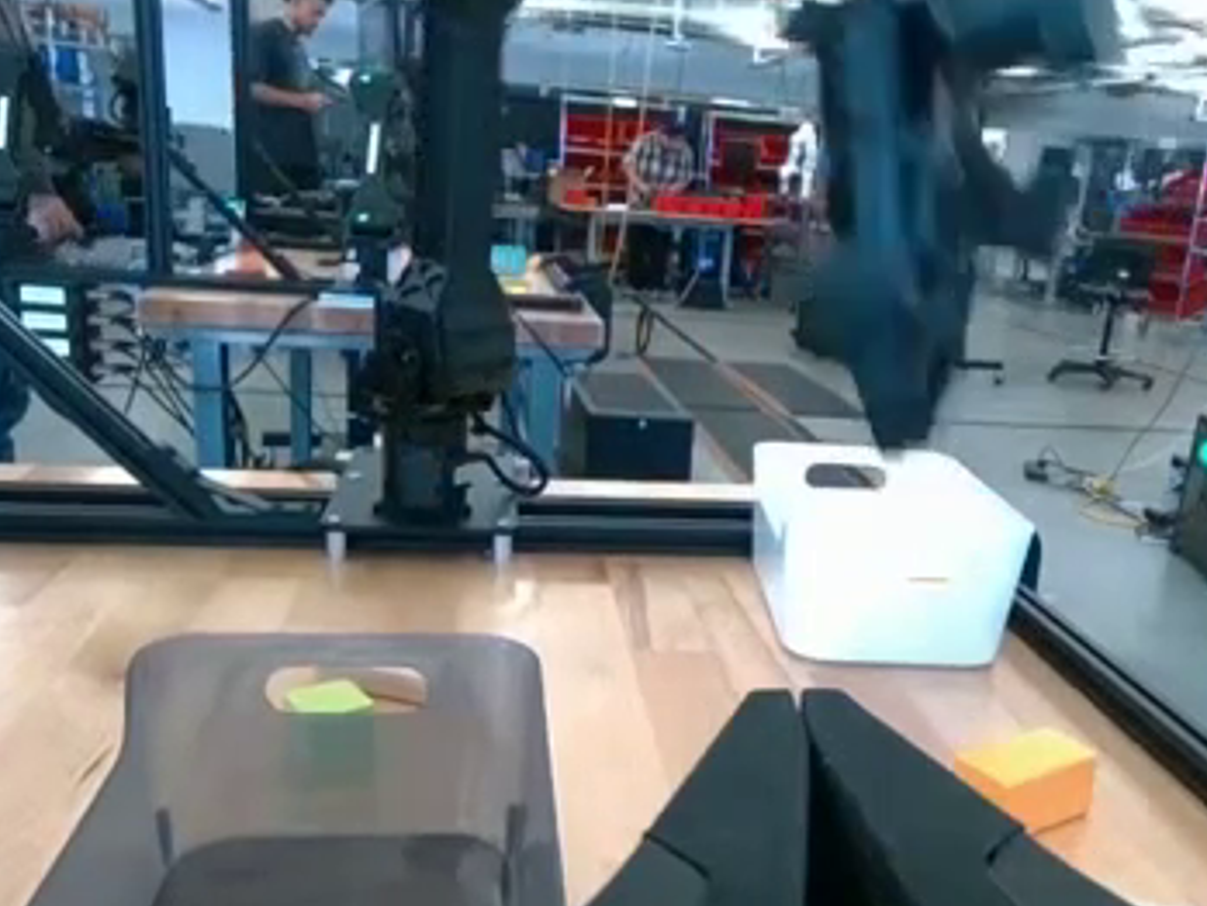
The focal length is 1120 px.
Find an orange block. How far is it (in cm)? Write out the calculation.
Position in the image: (1032, 772)
Edge pixels: (1018, 739), (1045, 828)
Apparent size = √((1045 − 1018)² + (828 − 739)²) = 93 px
Real size ≈ 3.9 cm
Depth = focal length × real size / apparent size = 1120 × 3.9 / 93 = 47.0 cm
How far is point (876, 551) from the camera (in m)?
0.614
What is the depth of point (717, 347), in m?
4.466
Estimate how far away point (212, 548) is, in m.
0.733
